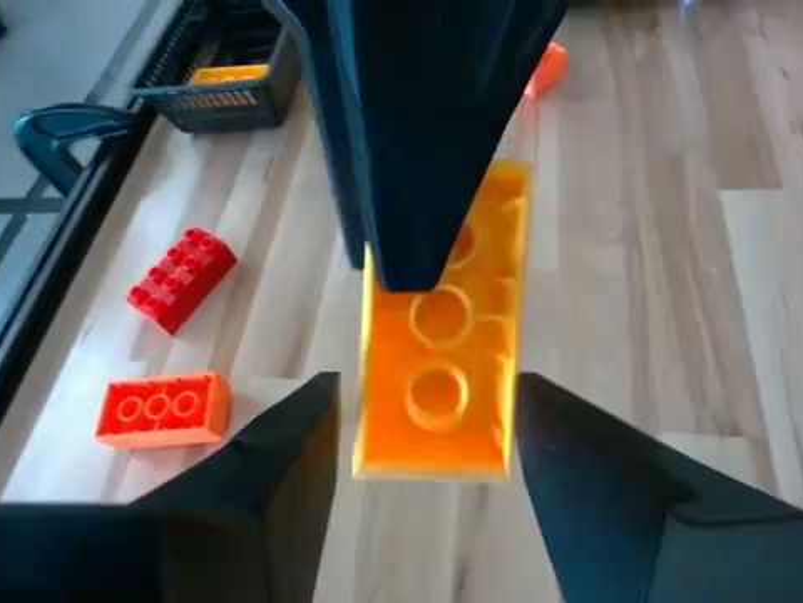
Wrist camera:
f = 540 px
Rebuilding this photo as paper cutout layers, should the long orange block at <164, 411> be placed behind the yellow-orange block at <439, 334>? Yes.
If a background remover erased everything farther away than the nearer of the long orange block at <164, 411> and the yellow-orange block at <439, 334>, would the long orange block at <164, 411> be erased? Yes.
In a horizontally flipped copy of this photo, which side would the long orange block at <164, 411> be on compared with the yellow-orange block at <439, 334>, left or right? Right.
